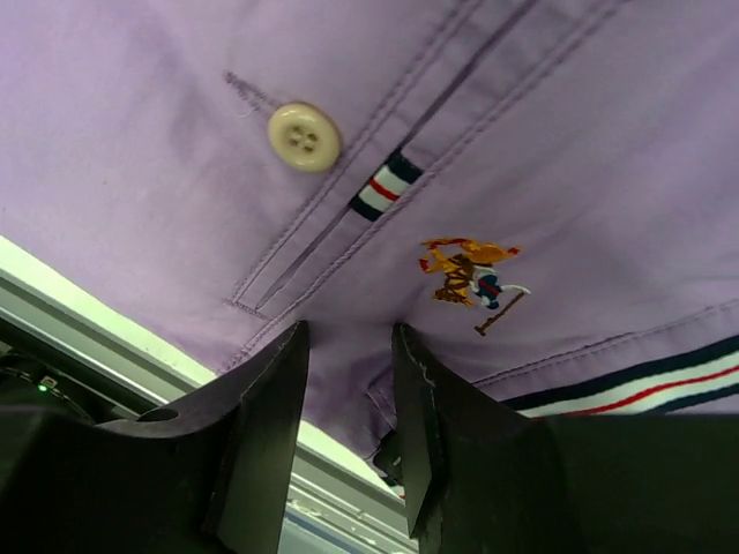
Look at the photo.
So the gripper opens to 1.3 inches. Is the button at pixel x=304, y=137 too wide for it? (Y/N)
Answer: N
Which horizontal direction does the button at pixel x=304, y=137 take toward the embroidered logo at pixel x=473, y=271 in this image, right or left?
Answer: right
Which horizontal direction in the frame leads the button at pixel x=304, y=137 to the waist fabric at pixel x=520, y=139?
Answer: right
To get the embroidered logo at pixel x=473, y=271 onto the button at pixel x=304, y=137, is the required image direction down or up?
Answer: up
